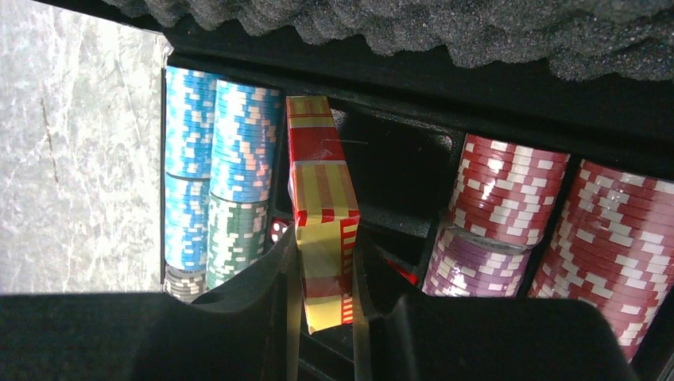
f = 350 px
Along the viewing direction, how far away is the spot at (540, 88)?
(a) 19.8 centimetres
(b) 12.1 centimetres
b
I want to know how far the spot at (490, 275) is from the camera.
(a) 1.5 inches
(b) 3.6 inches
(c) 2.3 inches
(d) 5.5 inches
d
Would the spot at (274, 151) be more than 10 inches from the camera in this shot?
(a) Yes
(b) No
b
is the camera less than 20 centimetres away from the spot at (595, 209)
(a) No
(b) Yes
b
